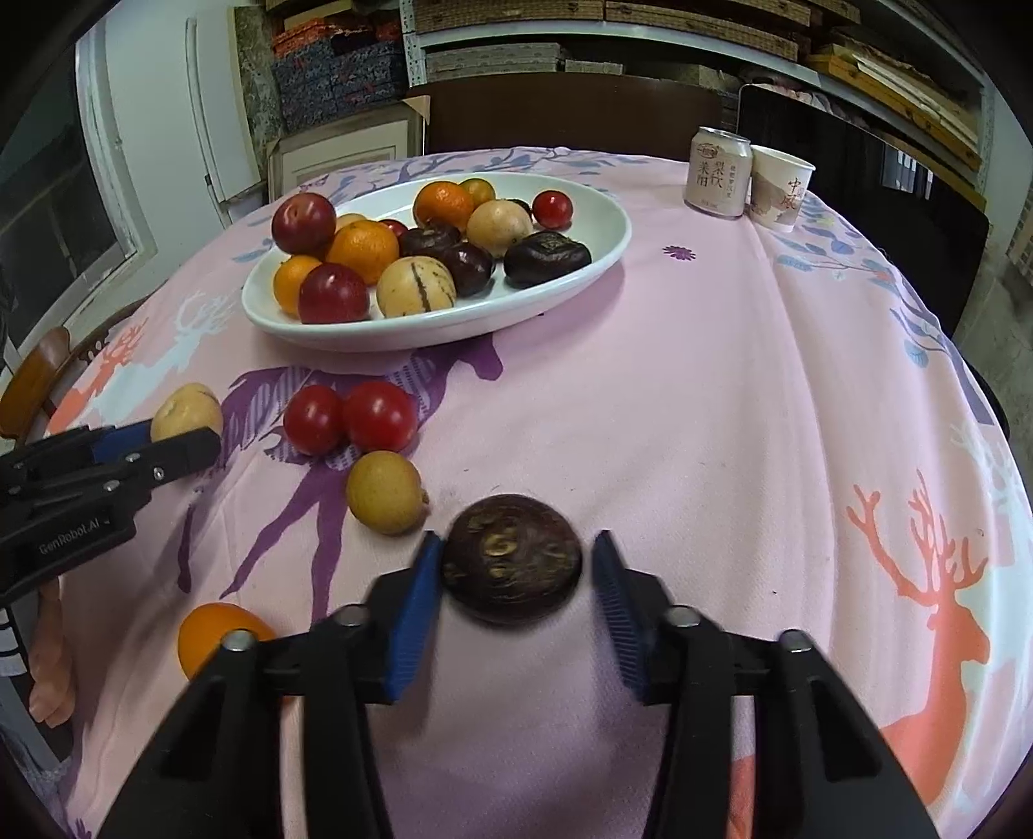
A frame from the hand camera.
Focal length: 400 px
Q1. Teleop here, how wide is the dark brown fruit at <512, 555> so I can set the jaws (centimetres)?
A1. 3.8 cm, roughly.

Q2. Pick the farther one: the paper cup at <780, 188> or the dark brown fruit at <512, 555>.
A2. The paper cup is further away.

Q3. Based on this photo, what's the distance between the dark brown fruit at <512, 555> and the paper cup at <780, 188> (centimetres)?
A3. Estimated: 41.6 cm.

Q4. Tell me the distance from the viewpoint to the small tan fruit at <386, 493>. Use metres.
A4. I'd say 0.121 m.

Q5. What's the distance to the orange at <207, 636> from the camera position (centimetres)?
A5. The orange at <207, 636> sits about 8.0 cm away.

